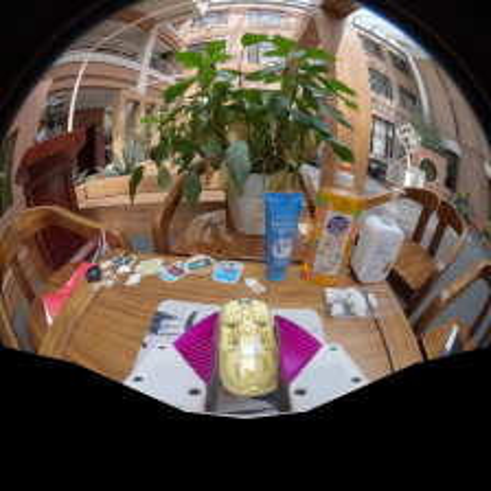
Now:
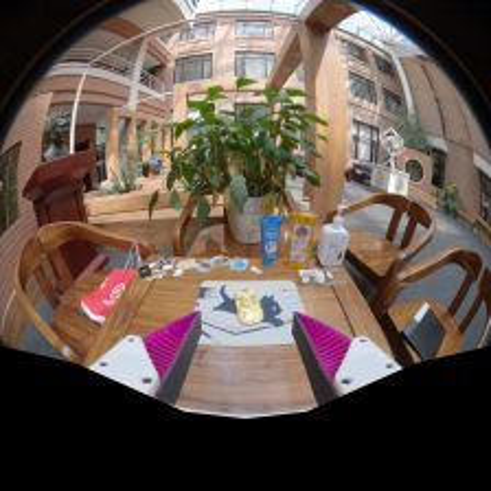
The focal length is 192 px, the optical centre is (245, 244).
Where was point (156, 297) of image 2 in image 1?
[96, 317]
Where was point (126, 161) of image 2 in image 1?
[133, 144]
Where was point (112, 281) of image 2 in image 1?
[78, 278]
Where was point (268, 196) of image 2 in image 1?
[280, 174]
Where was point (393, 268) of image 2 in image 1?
[430, 281]
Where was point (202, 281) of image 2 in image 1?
[163, 300]
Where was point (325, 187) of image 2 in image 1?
hidden
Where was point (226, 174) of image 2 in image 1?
[225, 142]
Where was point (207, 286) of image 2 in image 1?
[167, 310]
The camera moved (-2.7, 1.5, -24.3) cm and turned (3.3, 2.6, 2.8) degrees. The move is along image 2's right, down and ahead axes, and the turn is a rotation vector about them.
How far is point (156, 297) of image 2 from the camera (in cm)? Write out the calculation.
In image 1: (96, 317)
Lens distortion: too large to triangulate
Depth ≈ 46.0 cm
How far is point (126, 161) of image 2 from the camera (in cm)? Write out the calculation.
In image 1: (133, 144)
Lens distortion: too large to triangulate
Depth ≈ 446.9 cm
